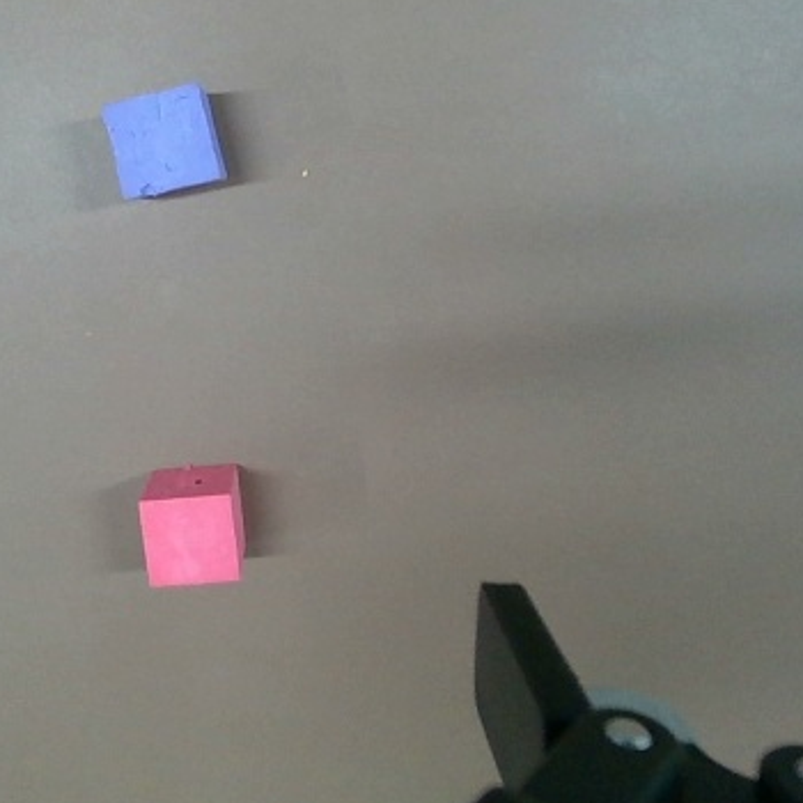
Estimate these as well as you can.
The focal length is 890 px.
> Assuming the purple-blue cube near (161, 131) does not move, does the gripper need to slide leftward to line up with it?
yes
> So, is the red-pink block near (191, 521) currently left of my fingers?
yes
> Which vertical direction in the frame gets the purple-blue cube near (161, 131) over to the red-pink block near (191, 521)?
down
